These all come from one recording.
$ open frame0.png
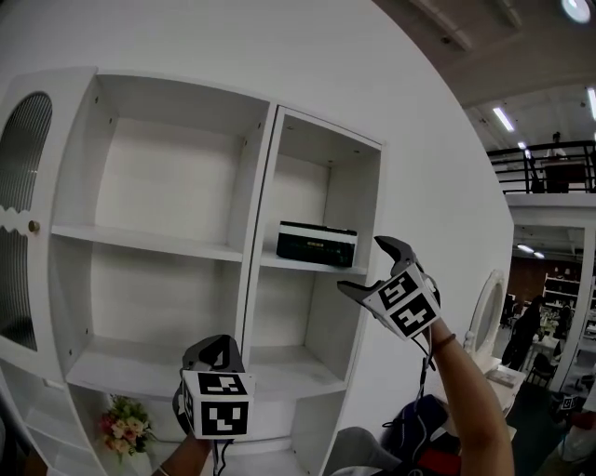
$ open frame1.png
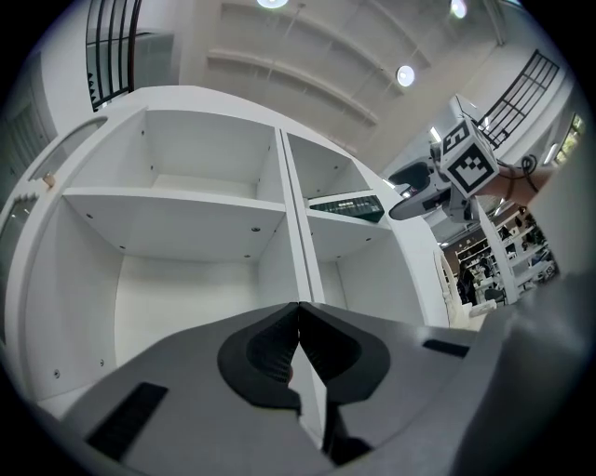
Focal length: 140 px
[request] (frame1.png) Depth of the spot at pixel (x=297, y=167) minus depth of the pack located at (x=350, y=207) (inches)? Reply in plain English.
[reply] Seen from the camera, the spot at pixel (x=297, y=167) lies further off than the pack located at (x=350, y=207) by about 7.0 inches.
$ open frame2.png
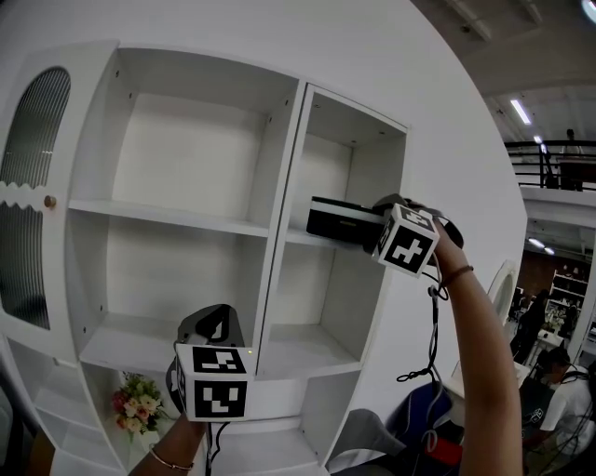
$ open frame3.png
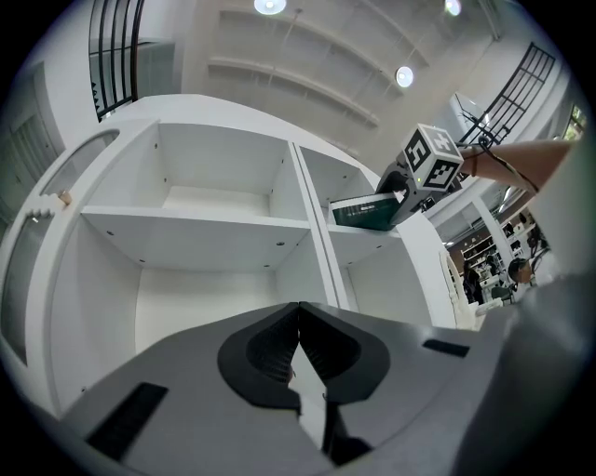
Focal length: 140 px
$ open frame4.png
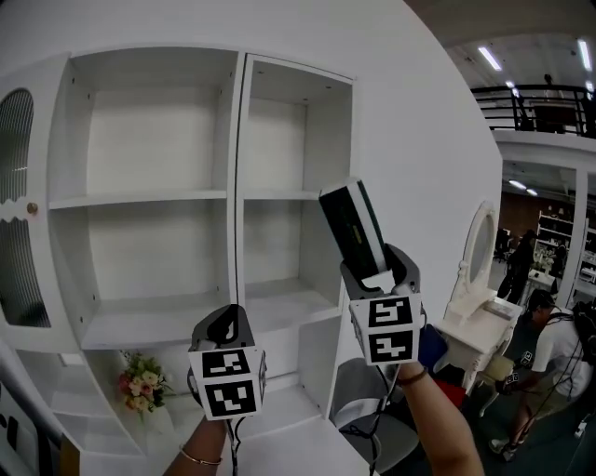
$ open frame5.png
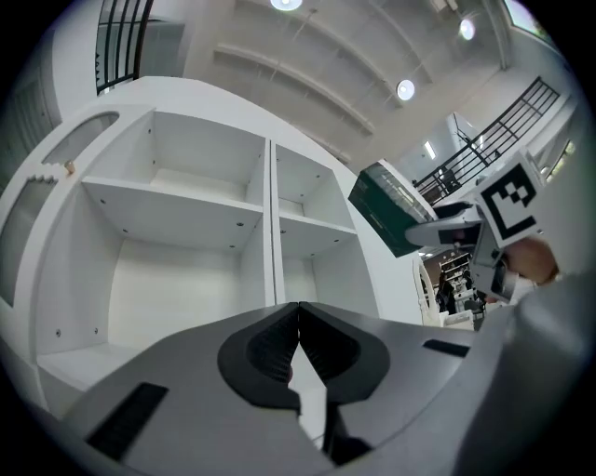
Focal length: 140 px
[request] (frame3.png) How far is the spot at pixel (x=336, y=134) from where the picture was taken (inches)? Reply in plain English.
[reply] The z-distance from the camera to the spot at pixel (x=336, y=134) is 167.6 inches.
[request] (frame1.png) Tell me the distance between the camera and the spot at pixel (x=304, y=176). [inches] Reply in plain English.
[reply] The spot at pixel (x=304, y=176) appears at a camera distance of 20.0 inches.
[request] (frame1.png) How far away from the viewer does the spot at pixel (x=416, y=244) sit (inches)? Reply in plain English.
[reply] The spot at pixel (x=416, y=244) has a depth from the camera of 41.1 inches.
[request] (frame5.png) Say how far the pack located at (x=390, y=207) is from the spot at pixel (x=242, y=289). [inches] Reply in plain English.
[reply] The pack located at (x=390, y=207) and the spot at pixel (x=242, y=289) are 15.3 inches apart.
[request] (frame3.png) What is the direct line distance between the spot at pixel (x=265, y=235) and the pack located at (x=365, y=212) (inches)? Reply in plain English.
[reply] The spot at pixel (x=265, y=235) and the pack located at (x=365, y=212) sit about 8.3 inches from each other.
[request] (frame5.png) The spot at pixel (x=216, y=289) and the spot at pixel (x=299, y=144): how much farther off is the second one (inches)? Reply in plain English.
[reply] The camera's distance to the spot at pixel (x=299, y=144) is greater than its distance to the spot at pixel (x=216, y=289) by 31.4 inches.
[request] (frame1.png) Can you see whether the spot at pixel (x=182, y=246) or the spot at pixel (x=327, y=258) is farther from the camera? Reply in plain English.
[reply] Of the spot at pixel (x=182, y=246) and the spot at pixel (x=327, y=258), the more remote from the camera is the spot at pixel (x=327, y=258).
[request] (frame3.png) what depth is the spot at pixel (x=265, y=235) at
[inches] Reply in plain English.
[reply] The spot at pixel (x=265, y=235) is at a depth of 8.7 inches.
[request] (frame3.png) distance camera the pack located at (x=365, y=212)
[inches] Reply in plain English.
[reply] From the look of it, the pack located at (x=365, y=212) is 11.2 inches from the camera.
